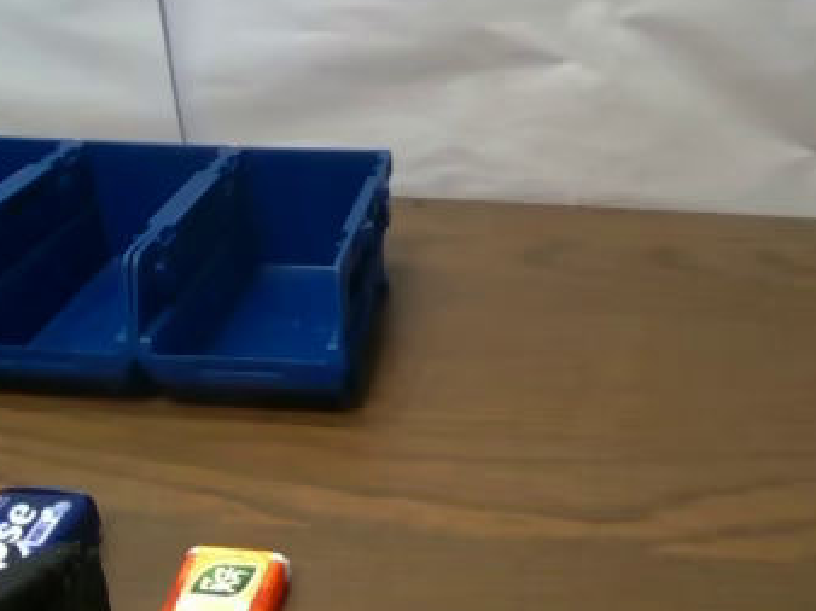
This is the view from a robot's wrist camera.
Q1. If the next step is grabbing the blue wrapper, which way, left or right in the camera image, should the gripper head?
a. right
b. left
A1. b.

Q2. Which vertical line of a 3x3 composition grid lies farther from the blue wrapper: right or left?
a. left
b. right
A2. b.

